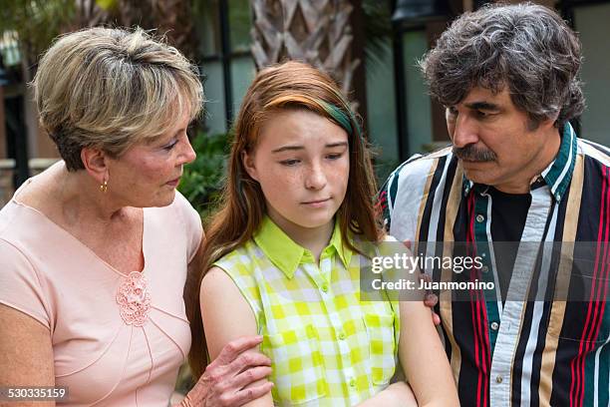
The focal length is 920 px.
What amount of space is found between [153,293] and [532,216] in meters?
1.19

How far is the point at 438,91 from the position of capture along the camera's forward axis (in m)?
2.86

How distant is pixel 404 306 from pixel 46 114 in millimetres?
1151

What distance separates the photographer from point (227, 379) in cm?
252

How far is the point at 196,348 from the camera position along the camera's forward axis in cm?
296

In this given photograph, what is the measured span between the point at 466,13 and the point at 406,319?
3.45 ft

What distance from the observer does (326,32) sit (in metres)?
6.27

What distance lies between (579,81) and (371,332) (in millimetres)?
1182

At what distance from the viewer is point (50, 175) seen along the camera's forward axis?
2.69m

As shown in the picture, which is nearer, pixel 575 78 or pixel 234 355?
pixel 234 355

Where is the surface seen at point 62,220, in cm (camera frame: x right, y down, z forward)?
(-70, 5, 265)

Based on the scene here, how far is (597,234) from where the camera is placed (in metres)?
2.79

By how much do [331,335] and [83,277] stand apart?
74 cm

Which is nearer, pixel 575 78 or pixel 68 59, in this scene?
pixel 68 59

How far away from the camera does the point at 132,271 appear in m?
2.78

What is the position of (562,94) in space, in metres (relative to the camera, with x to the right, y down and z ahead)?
(0.81, -0.34, 2.88)

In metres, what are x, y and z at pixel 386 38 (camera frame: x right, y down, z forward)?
(0.77, -1.56, 8.65)

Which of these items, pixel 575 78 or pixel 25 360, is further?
pixel 575 78

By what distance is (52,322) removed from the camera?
8.39ft

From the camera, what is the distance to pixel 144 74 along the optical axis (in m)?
2.52

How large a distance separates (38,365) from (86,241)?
0.40 m
